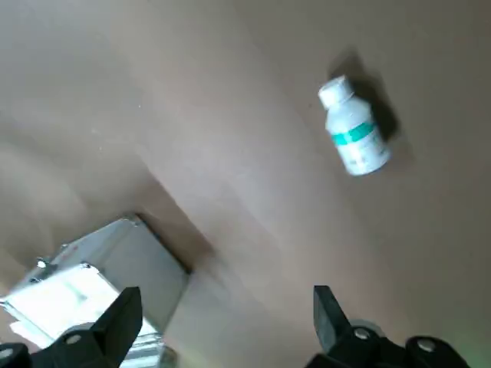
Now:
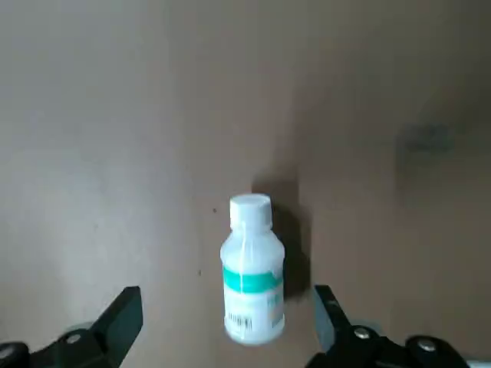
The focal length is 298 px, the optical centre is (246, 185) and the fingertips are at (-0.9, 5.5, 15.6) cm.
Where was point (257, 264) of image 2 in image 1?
[353, 120]
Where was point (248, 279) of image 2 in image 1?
[352, 132]
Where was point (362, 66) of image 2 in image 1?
out of view
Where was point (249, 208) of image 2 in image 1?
[333, 90]
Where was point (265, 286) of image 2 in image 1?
[365, 132]
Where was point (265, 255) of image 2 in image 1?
[357, 113]
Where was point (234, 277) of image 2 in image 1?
[341, 137]
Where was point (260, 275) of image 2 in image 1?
[359, 126]
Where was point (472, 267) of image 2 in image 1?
out of view
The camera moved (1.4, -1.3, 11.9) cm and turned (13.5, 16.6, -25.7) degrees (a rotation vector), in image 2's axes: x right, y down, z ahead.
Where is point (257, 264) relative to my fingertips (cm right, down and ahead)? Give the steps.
In image 1: (353, 120)
Lens distortion: small
Without the rotation = (353, 120) rotated by (-13.5, -16.6, 25.7) degrees = (265, 222)
Shift in y = 222 − 264 = -42 px
Pixels from centre = 222 − 185 = 37 px
Depth = (focal length × move down − pixels from centre × move ahead) / shift = (298 × (-1.3) − 37 × 11.9) / (-42) = (-387.4 − 440.3) / (-42) = -827.7 / (-42) = 19.7 cm
Right of the camera = (x − centre x) × depth / focal length = (257 − 246) × 19.7 / 298 = 0.7 cm
Down from the camera = (y − centre y) × depth / focal length = (264 − 185) × 19.7 / 298 = 5.2 cm
Offset = (right, down, depth) − fingertips = (0.7, 5.2, 19.7) − (-0.9, 5.5, 15.6) = (1.6, -0.3, 4.1) cm
Between the fingers? no
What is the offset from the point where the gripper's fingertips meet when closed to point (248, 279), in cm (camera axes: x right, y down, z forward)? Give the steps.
In image 1: (352, 132)
Lens distortion: small
Without the rotation = (352, 132) rotated by (-13.5, -16.6, 25.7) degrees = (260, 232)
Shift in y = 232 − 279 = -47 px
Pixels from centre = 232 − 185 = 47 px
Depth = (focal length × move down − pixels from centre × move ahead) / shift = (298 × (-1.3) − 47 × 11.9) / (-47) = (-387.4 − 559.3) / (-47) = -946.7 / (-47) = 20.1 cm
Right of the camera = (x − centre x) × depth / focal length = (248 − 246) × 20.1 / 298 = 0.1 cm
Down from the camera = (y − centre y) × depth / focal length = (279 − 185) × 20.1 / 298 = 6.3 cm
Offset = (right, down, depth) − fingertips = (0.1, 6.3, 20.1) − (-0.9, 5.5, 15.6) = (1.0, 0.8, 4.5) cm
Between the fingers? no
